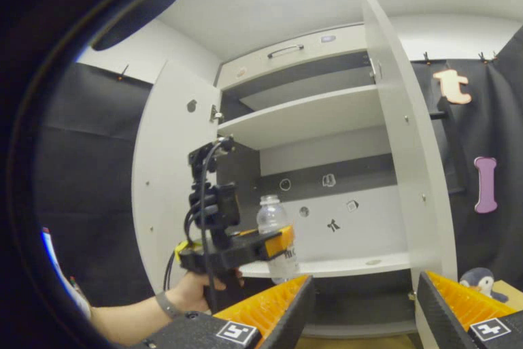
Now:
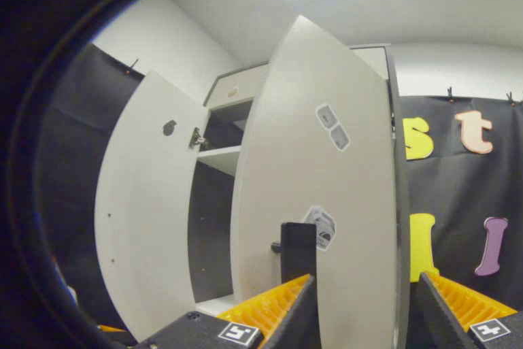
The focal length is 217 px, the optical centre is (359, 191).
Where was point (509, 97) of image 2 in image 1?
[481, 56]
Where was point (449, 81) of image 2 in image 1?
[424, 47]
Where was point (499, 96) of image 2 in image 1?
[472, 56]
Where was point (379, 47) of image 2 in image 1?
[357, 25]
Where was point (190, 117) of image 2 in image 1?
[206, 96]
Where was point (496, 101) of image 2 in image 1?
[470, 60]
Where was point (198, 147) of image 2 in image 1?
[217, 121]
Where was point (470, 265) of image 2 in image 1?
[469, 202]
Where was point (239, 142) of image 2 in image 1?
[247, 116]
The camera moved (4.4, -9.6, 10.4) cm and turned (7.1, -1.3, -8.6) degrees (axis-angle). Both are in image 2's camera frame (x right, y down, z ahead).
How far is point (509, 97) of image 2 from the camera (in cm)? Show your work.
In image 1: (481, 56)
Lens distortion: too large to triangulate
Depth by eye ≈ 91.5 cm
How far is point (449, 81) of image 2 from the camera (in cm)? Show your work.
In image 1: (424, 47)
Lens distortion: too large to triangulate
Depth by eye ≈ 107.7 cm
